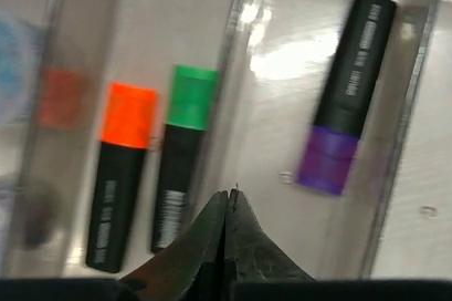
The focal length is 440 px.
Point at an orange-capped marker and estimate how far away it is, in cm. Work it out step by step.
Pixel: (130, 107)
Opposite edges: (99, 269), (135, 86)
Apparent span = sqrt((135 - 99)**2 + (269 - 86)**2) = 187 px
True span ~ 10.1 cm
Distance = focal length * true span / apparent span = 440 * 10.1 / 187 = 23.8 cm
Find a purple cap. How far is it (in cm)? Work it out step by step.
Pixel: (329, 152)
Opposite edges: (318, 190), (335, 132)
Apparent span = sqrt((335 - 318)**2 + (190 - 132)**2) = 60 px
True span ~ 3.1 cm
Distance = focal length * true span / apparent span = 440 * 3.1 / 60 = 22.7 cm
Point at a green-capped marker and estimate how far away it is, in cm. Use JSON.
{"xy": [192, 92], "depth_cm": 22.8}
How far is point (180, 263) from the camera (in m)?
0.086
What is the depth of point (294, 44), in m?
0.239
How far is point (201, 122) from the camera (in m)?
0.229
